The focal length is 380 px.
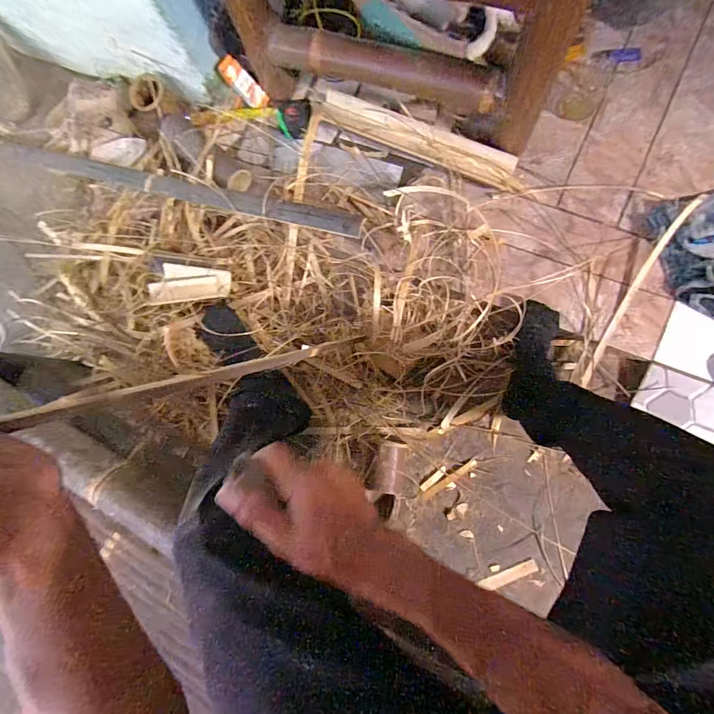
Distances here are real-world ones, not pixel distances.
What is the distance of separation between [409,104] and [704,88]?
579 mm

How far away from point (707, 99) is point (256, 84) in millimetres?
928

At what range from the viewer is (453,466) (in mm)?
803

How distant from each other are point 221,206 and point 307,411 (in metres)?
0.510

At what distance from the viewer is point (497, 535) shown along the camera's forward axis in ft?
2.549

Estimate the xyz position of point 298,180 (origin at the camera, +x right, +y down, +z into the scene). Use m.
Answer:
(-0.124, -0.374, 0.810)

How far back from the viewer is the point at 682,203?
2.390 feet

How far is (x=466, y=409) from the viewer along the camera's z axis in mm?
802

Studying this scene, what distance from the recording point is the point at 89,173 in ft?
2.900

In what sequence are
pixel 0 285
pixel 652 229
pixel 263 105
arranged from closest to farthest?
pixel 652 229 < pixel 263 105 < pixel 0 285

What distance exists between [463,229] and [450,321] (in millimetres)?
197

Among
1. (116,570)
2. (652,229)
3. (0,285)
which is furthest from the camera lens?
(0,285)

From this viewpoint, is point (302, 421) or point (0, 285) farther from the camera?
point (0, 285)

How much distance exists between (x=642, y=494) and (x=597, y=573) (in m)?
0.110

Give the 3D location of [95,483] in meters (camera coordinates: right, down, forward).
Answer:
(-0.366, 0.177, 0.536)

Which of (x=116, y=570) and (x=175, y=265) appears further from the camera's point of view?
(x=175, y=265)

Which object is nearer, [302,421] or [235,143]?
[302,421]

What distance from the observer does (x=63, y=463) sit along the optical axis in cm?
53.7

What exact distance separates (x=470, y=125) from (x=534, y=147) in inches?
5.54

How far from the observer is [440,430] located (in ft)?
2.598

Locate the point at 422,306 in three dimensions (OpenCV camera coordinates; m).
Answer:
(0.136, -0.104, 0.790)

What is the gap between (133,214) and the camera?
861 mm

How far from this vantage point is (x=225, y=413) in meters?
0.763
